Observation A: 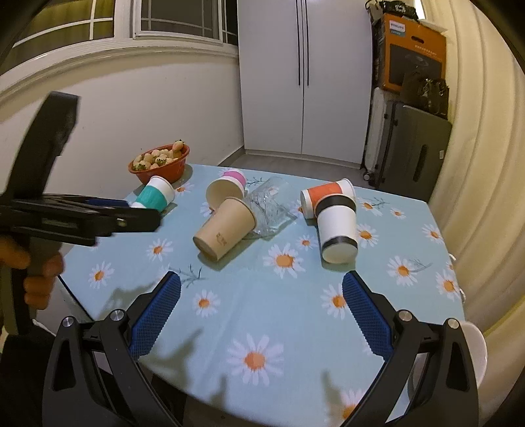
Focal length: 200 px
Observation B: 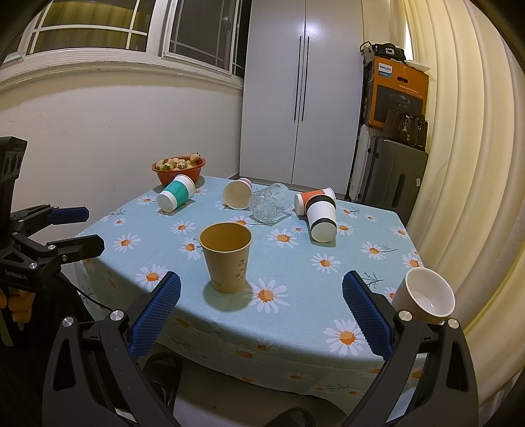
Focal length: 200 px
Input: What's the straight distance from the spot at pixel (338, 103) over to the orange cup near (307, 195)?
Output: 1339 mm
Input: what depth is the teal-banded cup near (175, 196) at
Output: 468 mm
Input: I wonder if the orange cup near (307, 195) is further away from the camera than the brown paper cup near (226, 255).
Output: yes
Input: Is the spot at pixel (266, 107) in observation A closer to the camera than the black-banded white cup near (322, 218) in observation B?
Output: no
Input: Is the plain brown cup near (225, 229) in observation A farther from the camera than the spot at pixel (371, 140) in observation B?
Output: no
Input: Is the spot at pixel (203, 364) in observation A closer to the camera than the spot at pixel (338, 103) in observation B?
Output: yes
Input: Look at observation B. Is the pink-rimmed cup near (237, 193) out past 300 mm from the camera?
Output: yes
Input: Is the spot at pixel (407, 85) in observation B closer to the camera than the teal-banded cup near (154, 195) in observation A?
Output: no
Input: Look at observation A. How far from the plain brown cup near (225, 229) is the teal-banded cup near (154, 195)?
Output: 193 mm
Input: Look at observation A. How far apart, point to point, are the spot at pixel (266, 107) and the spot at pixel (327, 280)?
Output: 1519 mm
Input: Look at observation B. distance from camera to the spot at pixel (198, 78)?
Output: 988 mm
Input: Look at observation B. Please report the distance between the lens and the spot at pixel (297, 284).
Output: 305 mm
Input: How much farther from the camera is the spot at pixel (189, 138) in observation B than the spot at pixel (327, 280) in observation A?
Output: 846 mm
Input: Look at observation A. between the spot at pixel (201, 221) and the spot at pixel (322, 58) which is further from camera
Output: the spot at pixel (322, 58)
